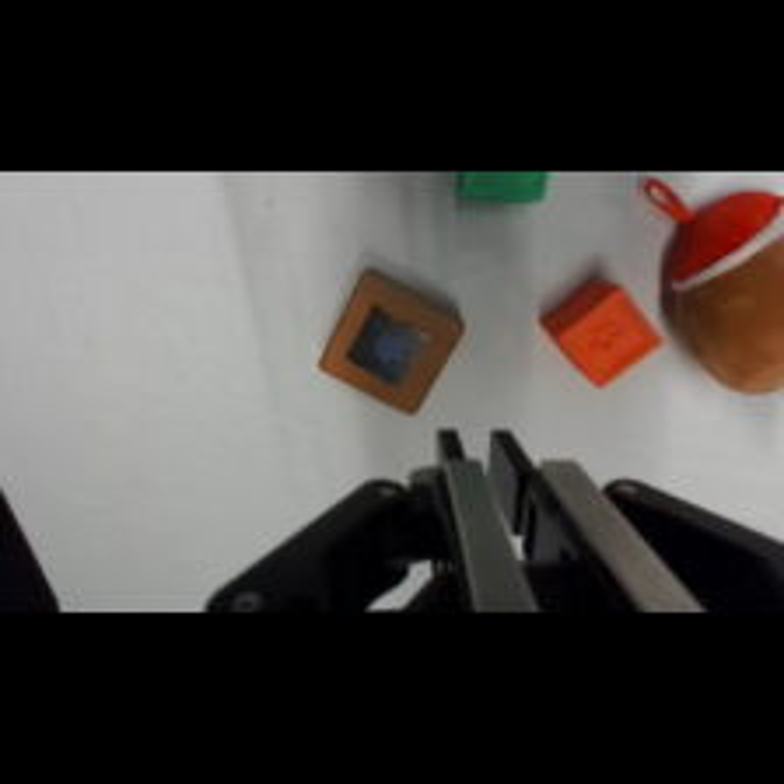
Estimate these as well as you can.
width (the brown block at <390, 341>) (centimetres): 8.6
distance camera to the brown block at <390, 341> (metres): 0.336
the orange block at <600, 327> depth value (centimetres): 31.3
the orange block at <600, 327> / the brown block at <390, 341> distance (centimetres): 15.7
